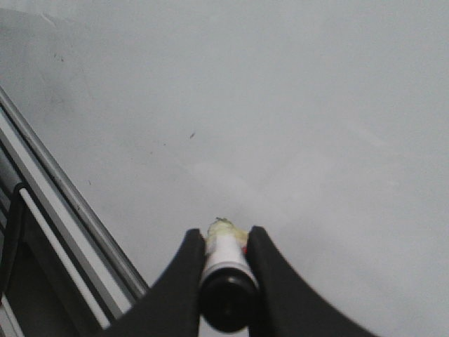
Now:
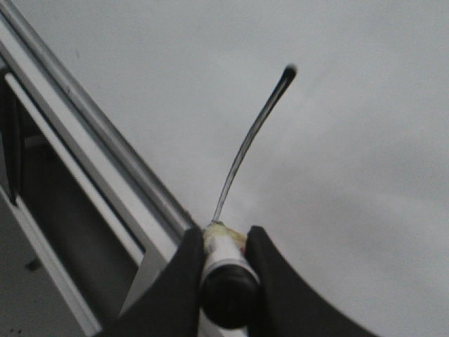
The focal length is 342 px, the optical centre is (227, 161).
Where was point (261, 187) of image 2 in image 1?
hidden
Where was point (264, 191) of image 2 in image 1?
hidden
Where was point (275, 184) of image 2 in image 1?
hidden
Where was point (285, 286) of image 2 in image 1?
on the gripper
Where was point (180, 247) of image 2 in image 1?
on the gripper
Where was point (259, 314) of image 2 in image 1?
on the gripper
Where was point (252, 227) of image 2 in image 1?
on the gripper
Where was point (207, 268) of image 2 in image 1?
on the gripper
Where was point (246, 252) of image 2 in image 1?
on the gripper
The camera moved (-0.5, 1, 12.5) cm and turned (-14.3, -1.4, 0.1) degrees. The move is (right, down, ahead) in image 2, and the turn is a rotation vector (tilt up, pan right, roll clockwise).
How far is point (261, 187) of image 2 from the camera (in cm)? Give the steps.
Same point in image 1: hidden, so can't triangulate
Estimated depth ≈ 19.2 cm
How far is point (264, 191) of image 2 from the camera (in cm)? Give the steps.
Same point in image 1: hidden, so can't triangulate
Estimated depth ≈ 19.0 cm
